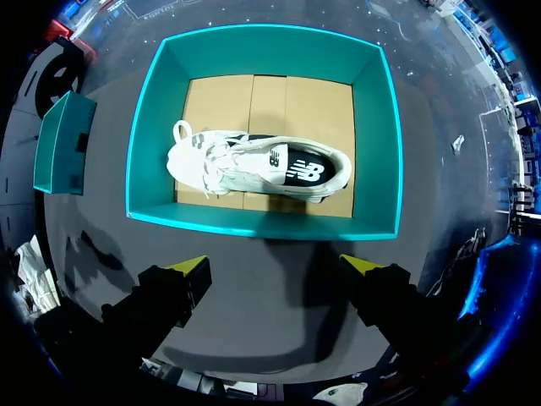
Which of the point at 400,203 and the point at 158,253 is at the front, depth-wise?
the point at 400,203
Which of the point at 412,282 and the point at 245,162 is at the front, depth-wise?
the point at 245,162
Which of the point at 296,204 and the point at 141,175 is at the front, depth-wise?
the point at 141,175
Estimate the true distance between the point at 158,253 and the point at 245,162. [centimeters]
29.8 centimeters
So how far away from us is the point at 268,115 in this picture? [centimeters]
31.7 centimeters
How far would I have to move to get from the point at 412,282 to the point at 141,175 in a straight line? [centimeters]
65.4 centimeters
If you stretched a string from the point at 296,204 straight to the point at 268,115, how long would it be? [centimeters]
17.5 centimeters
